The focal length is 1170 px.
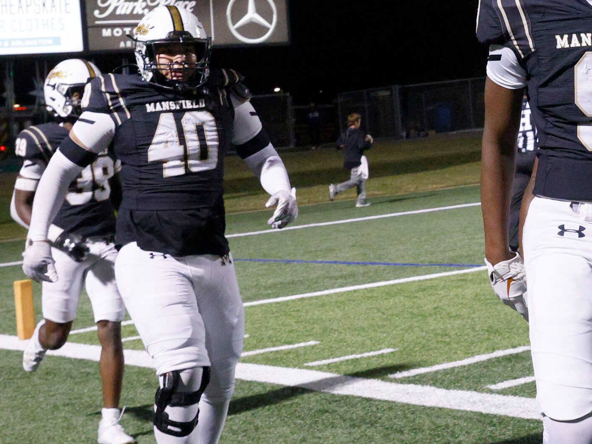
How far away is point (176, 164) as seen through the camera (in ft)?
15.0

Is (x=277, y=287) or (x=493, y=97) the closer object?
(x=493, y=97)

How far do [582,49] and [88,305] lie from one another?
299 inches

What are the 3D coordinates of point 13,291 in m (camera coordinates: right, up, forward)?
(-2.70, -0.66, 11.15)

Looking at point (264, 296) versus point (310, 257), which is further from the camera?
point (310, 257)

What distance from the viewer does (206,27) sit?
1870 cm

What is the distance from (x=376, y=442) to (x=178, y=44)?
84.2 inches

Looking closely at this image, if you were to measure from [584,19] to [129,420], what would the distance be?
12.9 ft

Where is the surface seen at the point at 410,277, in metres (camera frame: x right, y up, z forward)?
(1.03, -0.50, 10.68)

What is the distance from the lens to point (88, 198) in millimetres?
6424

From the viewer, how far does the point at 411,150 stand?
37801 mm

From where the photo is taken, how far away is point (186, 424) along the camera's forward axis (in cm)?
431

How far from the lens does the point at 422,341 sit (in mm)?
7732

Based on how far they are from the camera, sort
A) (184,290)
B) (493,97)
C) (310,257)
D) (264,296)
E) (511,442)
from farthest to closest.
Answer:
(310,257)
(264,296)
(511,442)
(184,290)
(493,97)

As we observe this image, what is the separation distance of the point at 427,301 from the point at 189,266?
5104 mm

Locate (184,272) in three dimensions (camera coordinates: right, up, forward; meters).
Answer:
(-0.42, -0.19, 4.41)

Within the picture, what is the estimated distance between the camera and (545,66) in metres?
3.11

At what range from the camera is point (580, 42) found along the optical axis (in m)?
3.07

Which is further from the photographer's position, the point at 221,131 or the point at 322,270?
the point at 322,270

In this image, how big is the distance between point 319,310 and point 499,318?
5.41ft

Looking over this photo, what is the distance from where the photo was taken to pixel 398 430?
569 centimetres

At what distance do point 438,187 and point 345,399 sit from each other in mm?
16811

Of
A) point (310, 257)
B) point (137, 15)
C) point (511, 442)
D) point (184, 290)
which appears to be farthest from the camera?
point (137, 15)
